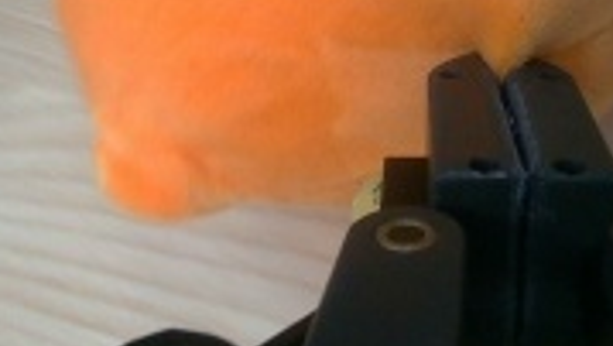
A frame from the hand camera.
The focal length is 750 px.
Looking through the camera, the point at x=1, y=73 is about 24 cm away.
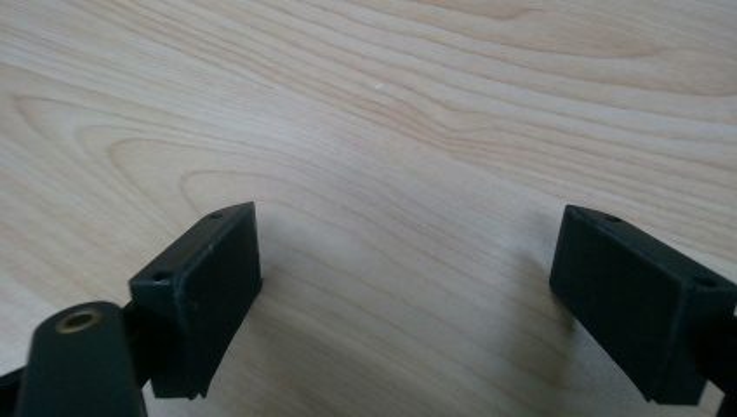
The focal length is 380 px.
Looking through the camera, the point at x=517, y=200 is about 11 cm away.
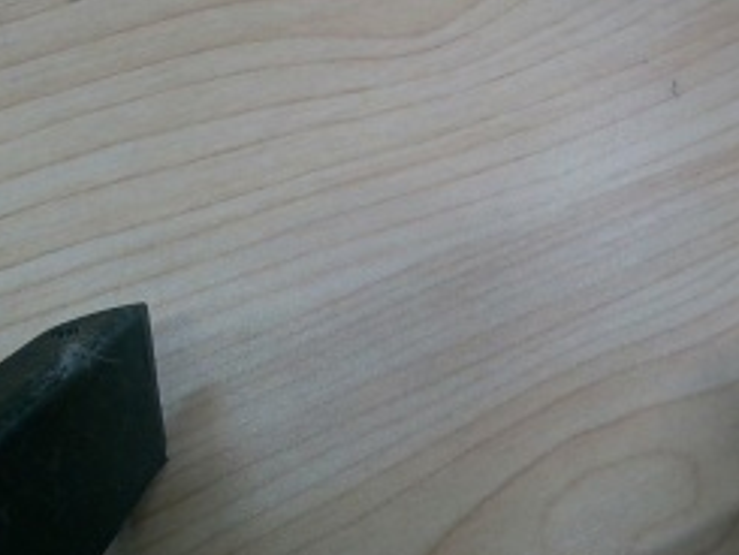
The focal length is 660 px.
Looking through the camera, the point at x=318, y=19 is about 14 cm away.
